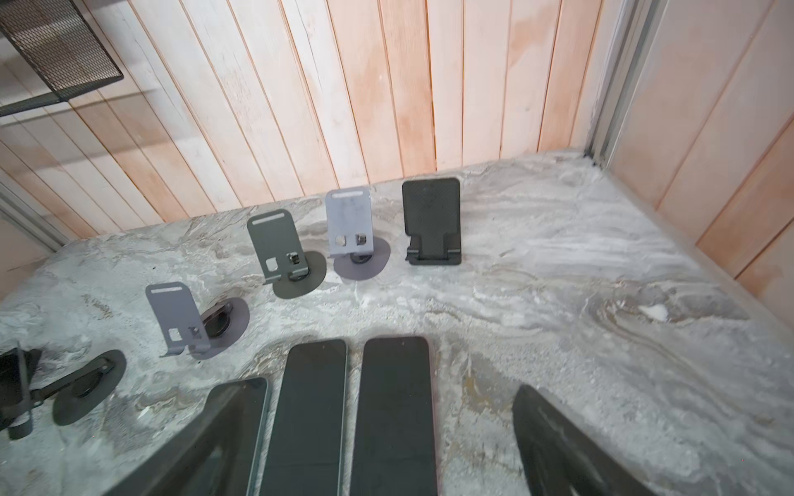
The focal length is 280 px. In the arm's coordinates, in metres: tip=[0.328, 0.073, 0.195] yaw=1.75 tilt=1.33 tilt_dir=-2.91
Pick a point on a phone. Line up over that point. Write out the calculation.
Phone: pixel (395, 435)
Spot straight below the gripper: below the image
Gap right in the image ≈ -0.028 m
Gap up in the image ≈ 0.046 m
Image right, in the arm's axes = (cos(yaw), sin(yaw)) = (cos(1.75), sin(1.75)) = (-0.178, 0.984)
Image up, in the arm's axes = (-sin(yaw), cos(yaw)) = (-0.984, -0.178)
Move = gap right · image right + gap up · image up = -0.028 · (-0.178, 0.984) + 0.046 · (-0.984, -0.178) = (-0.040, -0.036) m
New position = tip + move = (0.328, 0.073) + (-0.040, -0.036) = (0.288, 0.037) m
Distance to move = √((-0.040)² + (-0.036)²) = 0.054 m
Lined up already (within 0.02 m)? 0.054 ≥ 0.02, so no
